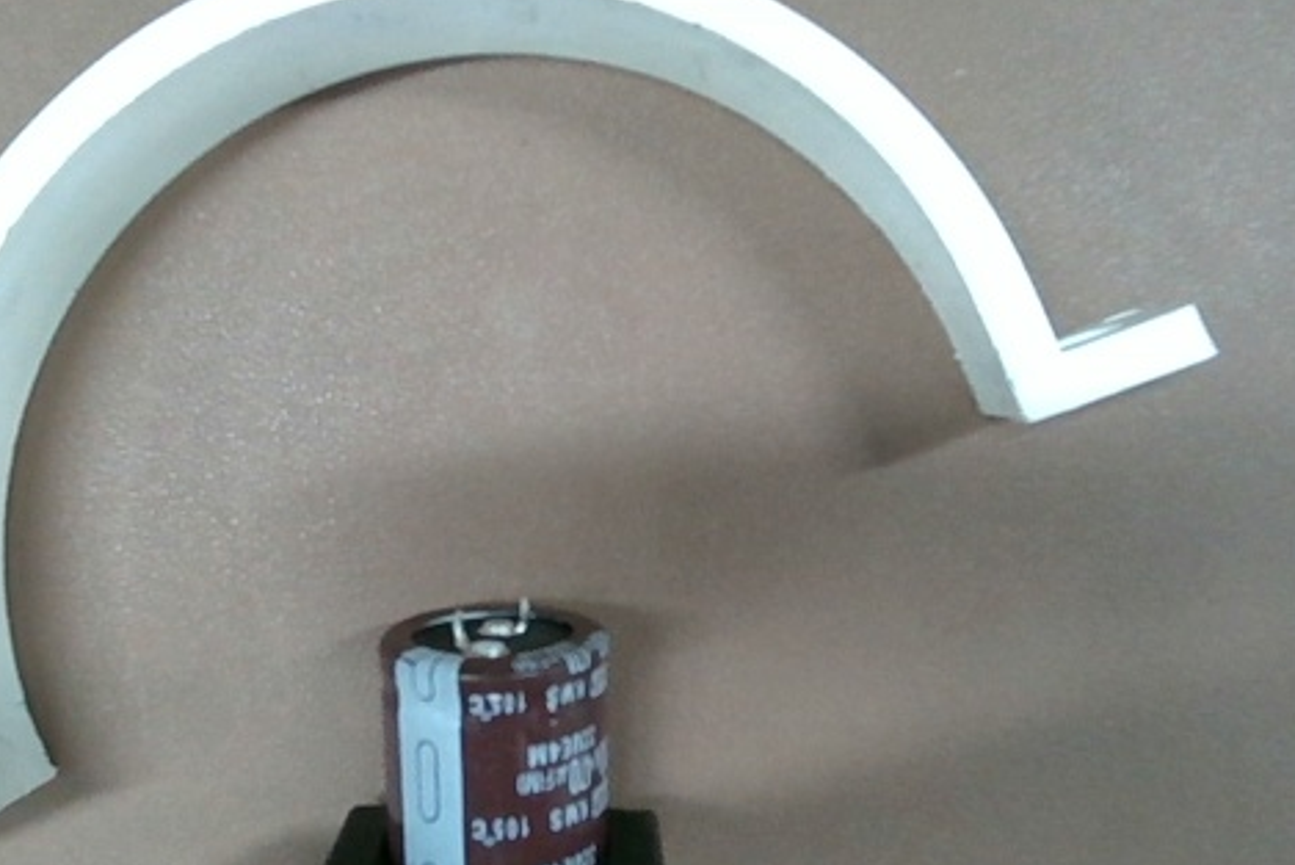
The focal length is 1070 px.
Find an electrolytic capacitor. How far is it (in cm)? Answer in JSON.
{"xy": [501, 813], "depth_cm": 12.7}
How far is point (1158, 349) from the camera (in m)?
0.133
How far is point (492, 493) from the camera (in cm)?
16.1
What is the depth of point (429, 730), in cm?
12.8
